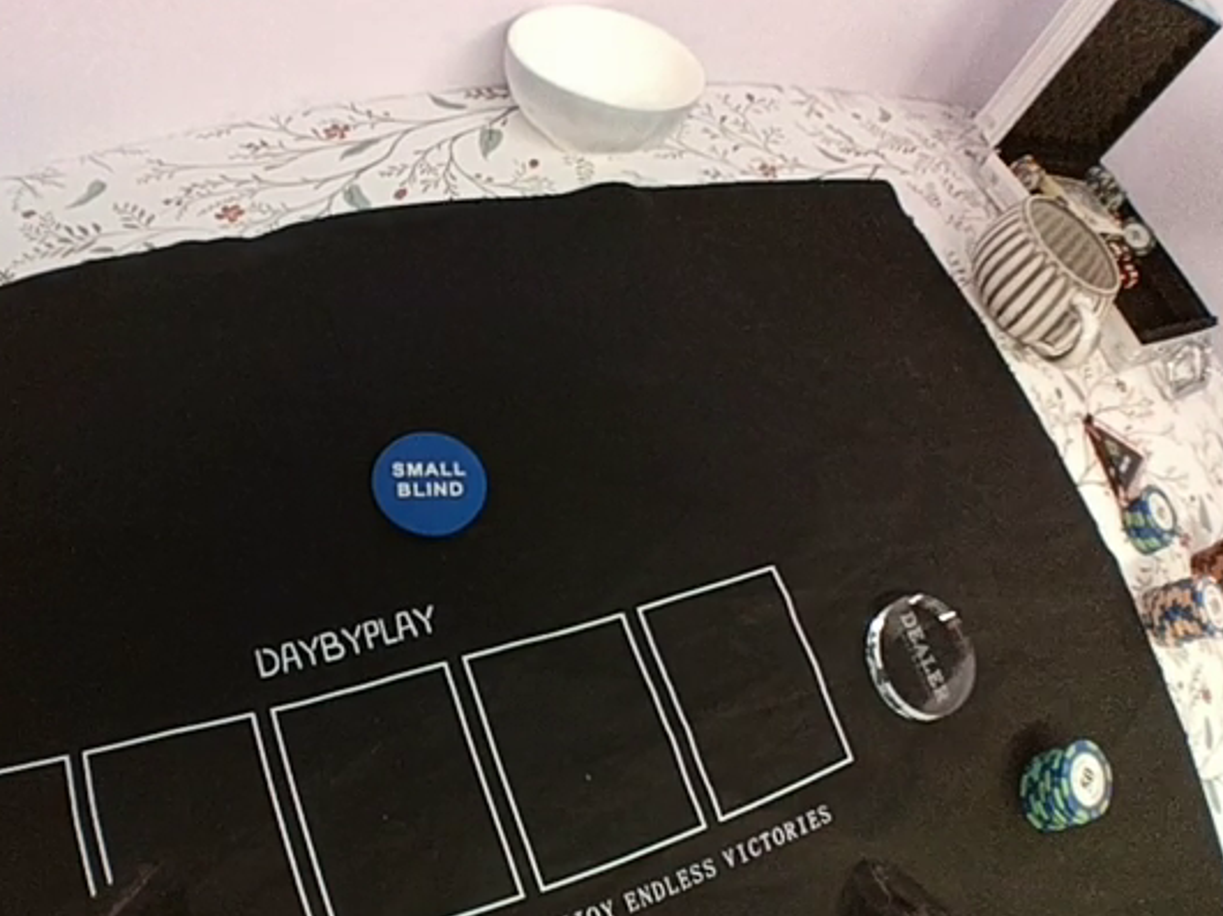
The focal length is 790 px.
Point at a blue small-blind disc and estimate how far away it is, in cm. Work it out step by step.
Pixel: (430, 483)
Endpoints: (372, 484), (485, 484)
Apparent size = 485 - 372 = 113 px
Real size ≈ 4.8 cm
Distance = focal length * real size / apparent size = 790 * 4.8 / 113 = 33.6 cm
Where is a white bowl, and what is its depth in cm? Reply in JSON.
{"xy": [649, 79], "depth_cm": 43.6}
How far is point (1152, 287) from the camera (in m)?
0.524
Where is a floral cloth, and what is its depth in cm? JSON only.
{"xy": [245, 176], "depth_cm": 40.3}
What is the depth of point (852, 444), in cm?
38.5
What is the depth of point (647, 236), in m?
0.425
